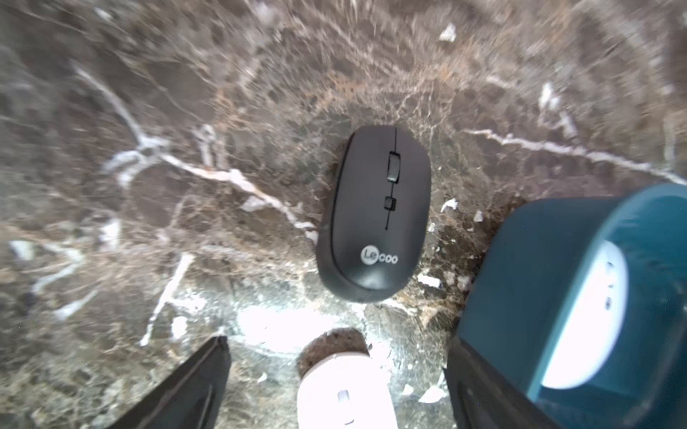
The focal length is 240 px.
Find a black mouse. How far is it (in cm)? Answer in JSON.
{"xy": [373, 215], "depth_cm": 12.3}
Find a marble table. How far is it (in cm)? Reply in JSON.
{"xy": [149, 111], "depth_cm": 12.4}
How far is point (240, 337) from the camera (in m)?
0.14
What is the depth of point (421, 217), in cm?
12.9
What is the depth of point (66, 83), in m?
0.12
